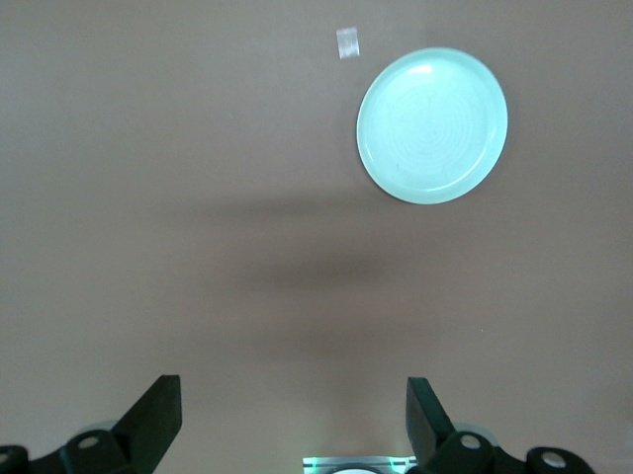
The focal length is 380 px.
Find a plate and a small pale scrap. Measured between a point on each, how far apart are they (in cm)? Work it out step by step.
Plate: pixel (431, 127), depth: about 48.1 cm
Small pale scrap: pixel (348, 35), depth: about 45.1 cm
Difference across the image: about 14.7 cm
Depth difference = 48.1 - 45.1 = 3.0 cm
Distance = sqrt(difference across the image^2 + depth difference^2) = sqrt(14.7^2 + 3.0^2) = 15.0 cm
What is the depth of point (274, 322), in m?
0.568
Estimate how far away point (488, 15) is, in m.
0.443
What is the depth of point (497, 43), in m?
0.451
